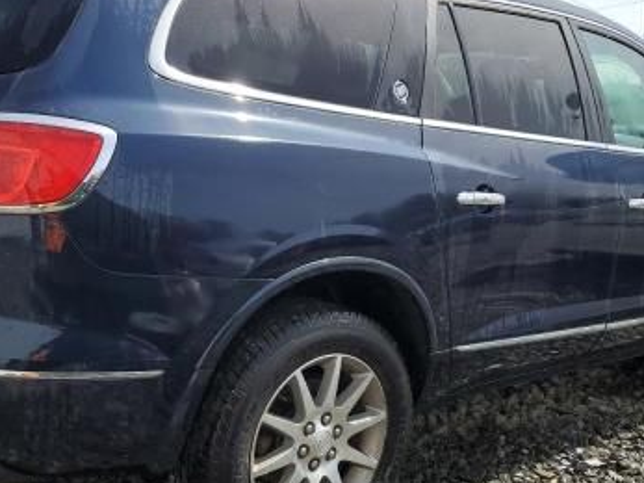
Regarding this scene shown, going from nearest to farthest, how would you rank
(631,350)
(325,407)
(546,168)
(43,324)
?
(43,324)
(325,407)
(546,168)
(631,350)

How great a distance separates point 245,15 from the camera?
8.65 ft

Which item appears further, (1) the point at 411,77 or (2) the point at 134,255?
(1) the point at 411,77

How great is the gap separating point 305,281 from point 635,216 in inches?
68.2

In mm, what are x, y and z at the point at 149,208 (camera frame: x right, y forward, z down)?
(-426, 2287, -80)

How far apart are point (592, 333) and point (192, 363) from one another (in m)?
1.92

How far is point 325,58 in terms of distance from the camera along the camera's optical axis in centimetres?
279

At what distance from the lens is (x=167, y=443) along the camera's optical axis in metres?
2.44

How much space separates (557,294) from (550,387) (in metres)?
1.30

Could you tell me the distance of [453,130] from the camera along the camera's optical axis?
306 centimetres

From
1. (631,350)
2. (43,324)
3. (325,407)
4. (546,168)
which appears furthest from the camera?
(631,350)

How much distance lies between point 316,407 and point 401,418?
0.36 metres

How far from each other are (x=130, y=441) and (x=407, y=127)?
128 cm

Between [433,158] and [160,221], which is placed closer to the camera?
[160,221]

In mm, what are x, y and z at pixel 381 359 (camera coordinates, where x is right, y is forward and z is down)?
(184, 2846, 365)

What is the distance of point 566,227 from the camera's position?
3.42m

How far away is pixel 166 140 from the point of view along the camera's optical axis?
233cm

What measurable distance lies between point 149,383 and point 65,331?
0.85 ft

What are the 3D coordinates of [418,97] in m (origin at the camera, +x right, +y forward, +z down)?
(0.31, 3.00, -0.46)

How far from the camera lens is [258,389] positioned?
2533 millimetres

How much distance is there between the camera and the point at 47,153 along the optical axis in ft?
7.23

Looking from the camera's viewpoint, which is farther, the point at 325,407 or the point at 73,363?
the point at 325,407

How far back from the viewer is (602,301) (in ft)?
12.1
